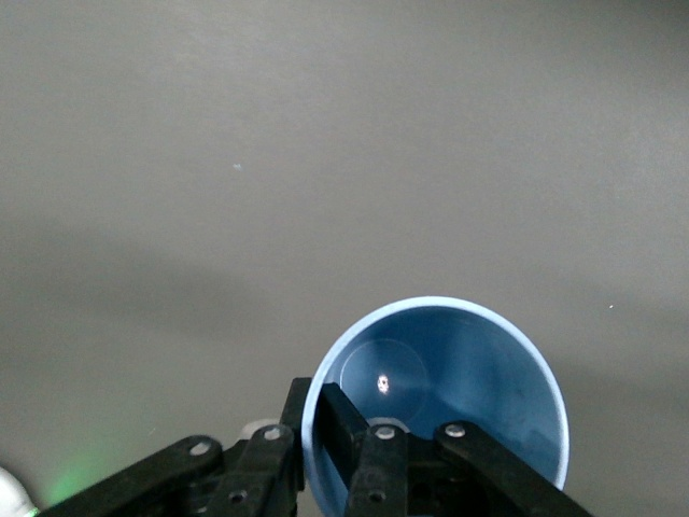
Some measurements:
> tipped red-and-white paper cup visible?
Nope.
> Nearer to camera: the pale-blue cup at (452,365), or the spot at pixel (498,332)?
The spot at pixel (498,332).
